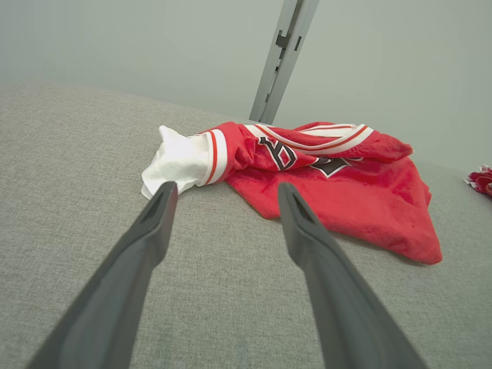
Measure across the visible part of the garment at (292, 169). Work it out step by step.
Physical size ~ 30.4 cm
Edge pixels: (161, 139), (429, 202)
Size in the image = sqrt((429 - 161)**2 + (202 - 139)**2) = 275 px
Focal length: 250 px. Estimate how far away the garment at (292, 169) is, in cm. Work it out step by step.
Depth = focal length * physical size / size in the image = 250 * 30.4 / 275 = 27.6 cm
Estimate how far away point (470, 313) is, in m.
0.21
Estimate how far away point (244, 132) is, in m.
0.28
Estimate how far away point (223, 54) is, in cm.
66.2
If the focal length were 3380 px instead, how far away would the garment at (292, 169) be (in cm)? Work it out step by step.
Depth = focal length * physical size / size in the image = 3380 * 30.4 / 275 = 373.6 cm
